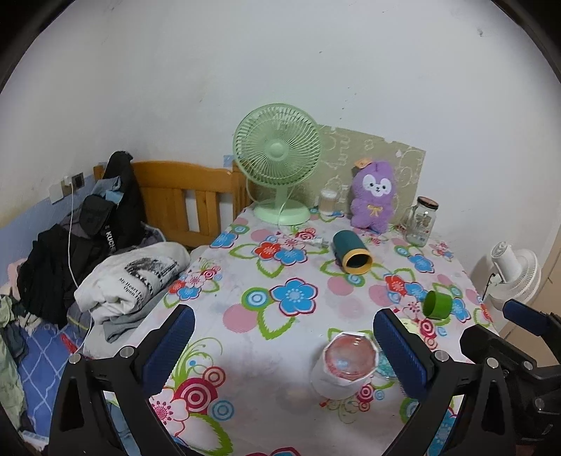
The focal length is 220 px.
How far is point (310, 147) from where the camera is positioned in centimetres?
47.2

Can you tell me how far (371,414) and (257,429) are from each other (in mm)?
142

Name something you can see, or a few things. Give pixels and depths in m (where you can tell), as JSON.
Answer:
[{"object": "flowered tablecloth", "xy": [274, 315], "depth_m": 0.335}, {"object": "glass jar", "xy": [423, 220]}, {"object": "dark teal cup", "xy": [350, 251], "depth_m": 0.421}, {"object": "purple plush toy", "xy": [373, 195], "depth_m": 0.583}, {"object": "white fan", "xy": [515, 274]}, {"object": "green fan", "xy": [278, 158], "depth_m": 0.472}]

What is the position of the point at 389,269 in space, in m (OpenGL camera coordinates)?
(0.250, -0.059, -0.463)

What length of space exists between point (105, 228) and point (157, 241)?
275mm

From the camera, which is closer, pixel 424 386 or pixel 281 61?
pixel 424 386

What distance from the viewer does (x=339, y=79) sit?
0.51 metres

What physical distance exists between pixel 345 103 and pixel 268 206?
415 millimetres

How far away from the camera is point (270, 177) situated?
0.51 metres

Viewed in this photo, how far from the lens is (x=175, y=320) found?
8.8 cm

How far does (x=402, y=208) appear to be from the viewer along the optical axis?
26.32 inches

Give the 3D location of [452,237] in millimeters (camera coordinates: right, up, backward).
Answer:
(673, 27, -663)

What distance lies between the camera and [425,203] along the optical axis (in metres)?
0.51

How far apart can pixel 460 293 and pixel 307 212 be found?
19.73 inches

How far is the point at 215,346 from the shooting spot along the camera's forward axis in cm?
27.4

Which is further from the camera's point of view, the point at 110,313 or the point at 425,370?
the point at 110,313

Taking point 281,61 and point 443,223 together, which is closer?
point 281,61

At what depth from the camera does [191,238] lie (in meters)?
0.89
